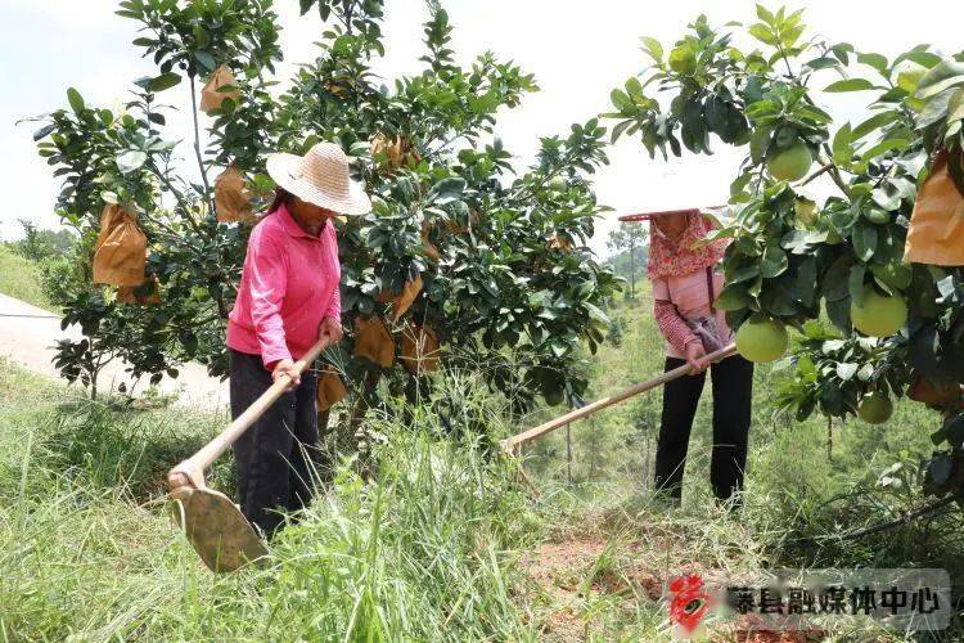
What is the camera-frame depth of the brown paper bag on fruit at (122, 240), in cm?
364.6
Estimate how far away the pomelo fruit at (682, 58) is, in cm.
223.6
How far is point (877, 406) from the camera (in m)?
2.73
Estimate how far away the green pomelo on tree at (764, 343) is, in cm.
202.7
